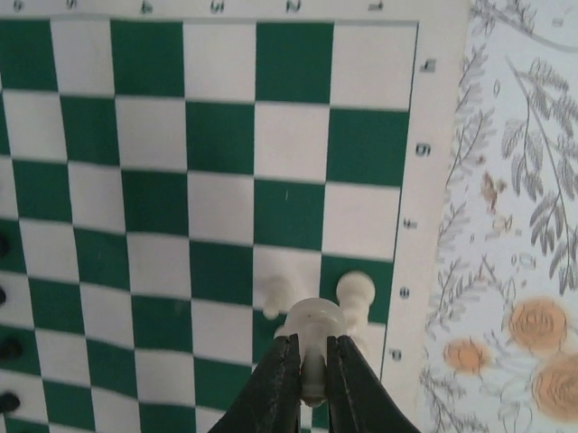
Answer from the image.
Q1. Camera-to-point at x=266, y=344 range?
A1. 22.5 centimetres.

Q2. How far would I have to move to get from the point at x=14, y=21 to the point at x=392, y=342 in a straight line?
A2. 26.4 centimetres.

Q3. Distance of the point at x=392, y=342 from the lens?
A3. 20.8 centimetres.

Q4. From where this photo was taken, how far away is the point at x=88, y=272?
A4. 24.0 centimetres.

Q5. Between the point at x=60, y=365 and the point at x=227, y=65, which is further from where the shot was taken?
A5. The point at x=60, y=365.

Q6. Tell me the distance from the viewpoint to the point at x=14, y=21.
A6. 21.1 centimetres.

